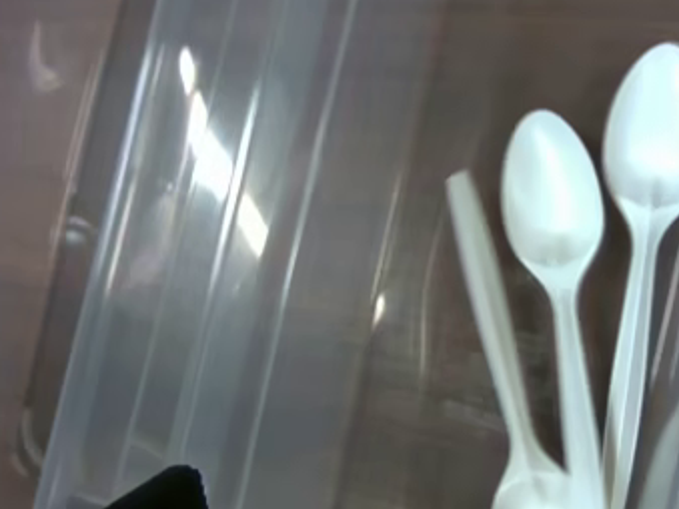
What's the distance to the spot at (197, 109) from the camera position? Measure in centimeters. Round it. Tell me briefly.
From where the picture was taken, the spot at (197, 109) is about 31 centimeters away.
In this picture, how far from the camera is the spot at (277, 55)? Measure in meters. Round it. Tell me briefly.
Relative to the camera, the spot at (277, 55) sits at a depth of 0.30 meters.
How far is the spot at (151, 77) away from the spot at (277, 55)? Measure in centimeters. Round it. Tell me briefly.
The distance separating the spot at (151, 77) and the spot at (277, 55) is roughly 7 centimeters.
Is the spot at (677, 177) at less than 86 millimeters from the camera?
no
